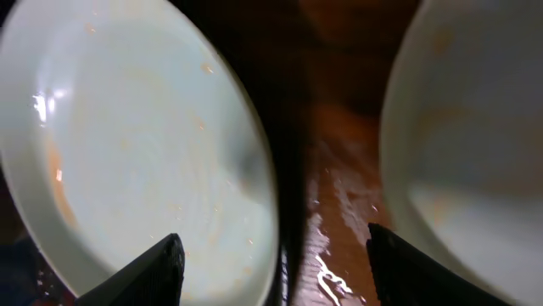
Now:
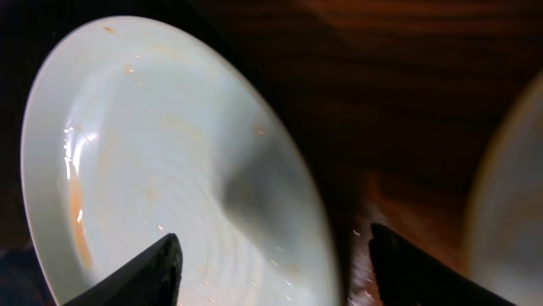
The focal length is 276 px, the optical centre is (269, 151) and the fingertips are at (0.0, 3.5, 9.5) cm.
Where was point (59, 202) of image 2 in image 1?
[37, 164]
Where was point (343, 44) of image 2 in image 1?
out of view
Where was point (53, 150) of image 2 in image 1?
[24, 112]
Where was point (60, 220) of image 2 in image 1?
[41, 184]
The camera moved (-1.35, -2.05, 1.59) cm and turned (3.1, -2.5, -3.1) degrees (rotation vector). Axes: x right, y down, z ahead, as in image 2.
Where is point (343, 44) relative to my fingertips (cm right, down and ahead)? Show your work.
Match in image 1: out of view, so can't triangulate
Estimated depth ≈ 10.9 cm
Right of the camera = (x − centre x) × depth ÷ focal length = (343 − 269) × 10.9 ÷ 276 = 2.9 cm
Down from the camera = (y − centre y) × depth ÷ focal length = (44 − 151) × 10.9 ÷ 276 = -4.2 cm
From the fingertips = (right, down, depth) − fingertips = (2.9, -4.2, 10.9) − (0.0, 3.5, 9.5) = (2.9, -7.7, 1.4) cm
Would closing now pinch that exact spot? no
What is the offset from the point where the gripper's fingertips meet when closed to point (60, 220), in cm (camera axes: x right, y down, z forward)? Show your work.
Match in image 1: (41, 184)
Lens distortion: small
With the camera's turn undone = (41, 184) rotated by (-3.1, 2.5, 3.1) degrees = (57, 186)
Disparity in y = 186 − 220 = -34 px
Pixels from centre = 186 − 151 = 35 px
Depth = (focal length × move down − pixels from centre × move ahead) ÷ disparity = (276 × (-2.05) − 35 × 1.59) ÷ (-34) = (-565.8 − 55.65) ÷ (-34) = -621.45 ÷ (-34) = 18.3 cm
Right of the camera = (x − centre x) × depth ÷ focal length = (60 − 269) × 18.3 ÷ 276 = -13.9 cm
Down from the camera = (y − centre y) × depth ÷ focal length = (220 − 151) × 18.3 ÷ 276 = 4.6 cm
From the fingertips = (right, down, depth) − fingertips = (-13.9, 4.6, 18.3) − (0.0, 3.5, 9.5) = (-13.9, 1.1, 8.8) cm
Would closing now pinch that exact spot? no
